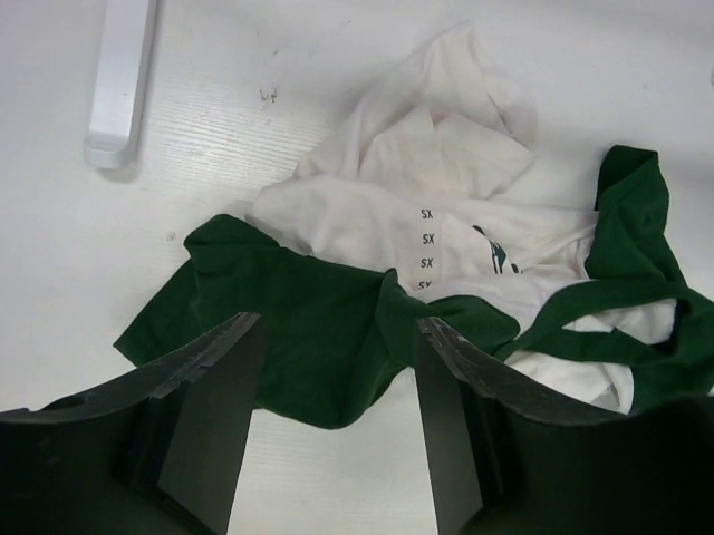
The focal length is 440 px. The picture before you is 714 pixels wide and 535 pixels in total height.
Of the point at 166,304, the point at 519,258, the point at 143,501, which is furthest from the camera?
the point at 519,258

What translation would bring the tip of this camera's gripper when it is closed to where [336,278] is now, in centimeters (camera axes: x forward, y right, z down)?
(15.7, -0.6, -1.4)

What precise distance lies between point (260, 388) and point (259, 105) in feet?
0.737

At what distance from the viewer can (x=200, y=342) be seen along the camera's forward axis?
11.0 centimetres

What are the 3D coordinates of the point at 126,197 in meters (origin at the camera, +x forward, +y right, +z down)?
(0.345, -0.180, -0.061)

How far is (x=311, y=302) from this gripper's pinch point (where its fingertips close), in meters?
0.164

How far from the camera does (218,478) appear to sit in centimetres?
10.4

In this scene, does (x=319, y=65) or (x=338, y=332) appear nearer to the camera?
(x=338, y=332)

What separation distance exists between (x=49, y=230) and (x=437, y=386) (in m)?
0.352

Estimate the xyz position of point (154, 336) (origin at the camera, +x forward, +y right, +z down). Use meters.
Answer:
(0.333, -0.152, 0.048)

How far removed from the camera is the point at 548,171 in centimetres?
38.6

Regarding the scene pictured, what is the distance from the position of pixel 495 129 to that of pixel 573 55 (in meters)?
0.111

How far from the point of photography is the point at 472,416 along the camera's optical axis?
7.7 cm

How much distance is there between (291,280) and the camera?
1.026 ft

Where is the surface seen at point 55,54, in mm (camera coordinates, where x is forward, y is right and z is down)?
(336, -232, -172)

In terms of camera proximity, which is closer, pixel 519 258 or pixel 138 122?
pixel 138 122

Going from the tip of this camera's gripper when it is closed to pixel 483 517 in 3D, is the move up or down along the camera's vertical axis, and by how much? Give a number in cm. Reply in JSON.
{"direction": "down", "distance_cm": 2.6}

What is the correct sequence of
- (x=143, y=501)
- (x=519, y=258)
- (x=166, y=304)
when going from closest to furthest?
(x=143, y=501), (x=166, y=304), (x=519, y=258)

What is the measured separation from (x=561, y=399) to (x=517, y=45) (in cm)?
39.3

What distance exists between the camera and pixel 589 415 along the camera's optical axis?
6.2cm

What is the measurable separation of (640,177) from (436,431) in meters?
0.337

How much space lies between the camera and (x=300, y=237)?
12.57 inches

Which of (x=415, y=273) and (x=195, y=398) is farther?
(x=415, y=273)

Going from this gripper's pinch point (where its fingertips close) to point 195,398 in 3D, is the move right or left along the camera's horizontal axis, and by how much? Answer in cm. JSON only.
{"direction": "left", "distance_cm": 2.7}

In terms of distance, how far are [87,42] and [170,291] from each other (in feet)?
0.677

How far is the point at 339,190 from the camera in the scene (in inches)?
12.07

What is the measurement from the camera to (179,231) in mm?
350
